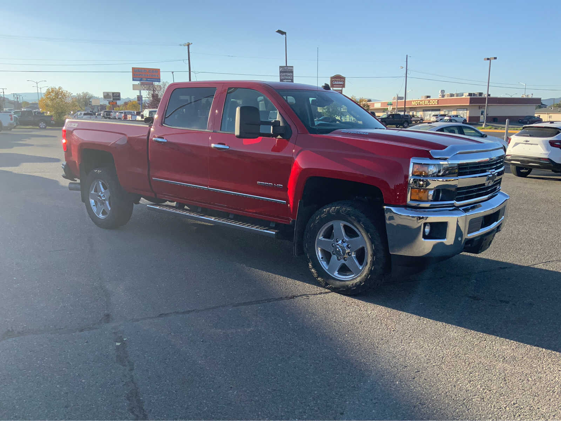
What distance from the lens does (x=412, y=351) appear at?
3527 millimetres

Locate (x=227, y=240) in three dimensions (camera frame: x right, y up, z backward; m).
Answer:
(-0.72, -0.40, -6.50)

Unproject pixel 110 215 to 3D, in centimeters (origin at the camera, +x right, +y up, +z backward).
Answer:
(-243, -7, -680)

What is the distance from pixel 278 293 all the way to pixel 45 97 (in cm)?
8139

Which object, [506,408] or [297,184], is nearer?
[506,408]

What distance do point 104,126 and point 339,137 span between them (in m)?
3.79

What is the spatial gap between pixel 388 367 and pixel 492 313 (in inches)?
56.7

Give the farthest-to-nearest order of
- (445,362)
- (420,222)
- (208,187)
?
(208,187) → (420,222) → (445,362)

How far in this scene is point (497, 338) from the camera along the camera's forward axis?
374cm

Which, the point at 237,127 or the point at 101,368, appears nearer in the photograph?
the point at 101,368

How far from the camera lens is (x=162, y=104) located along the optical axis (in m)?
6.15

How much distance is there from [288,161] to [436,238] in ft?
5.24

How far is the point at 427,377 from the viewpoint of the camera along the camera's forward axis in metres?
3.17

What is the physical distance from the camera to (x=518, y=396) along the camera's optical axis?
2.95 meters

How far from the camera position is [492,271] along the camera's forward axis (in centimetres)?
528

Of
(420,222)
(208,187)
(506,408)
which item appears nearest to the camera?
(506,408)

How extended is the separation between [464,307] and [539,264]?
5.82 ft

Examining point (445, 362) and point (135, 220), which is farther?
point (135, 220)

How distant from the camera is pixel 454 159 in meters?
4.09

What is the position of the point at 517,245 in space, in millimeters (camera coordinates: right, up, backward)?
(3130, -456, -6293)

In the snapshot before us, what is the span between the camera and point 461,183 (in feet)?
13.8

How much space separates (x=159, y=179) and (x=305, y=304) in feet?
8.99

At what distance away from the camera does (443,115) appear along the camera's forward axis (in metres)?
69.4
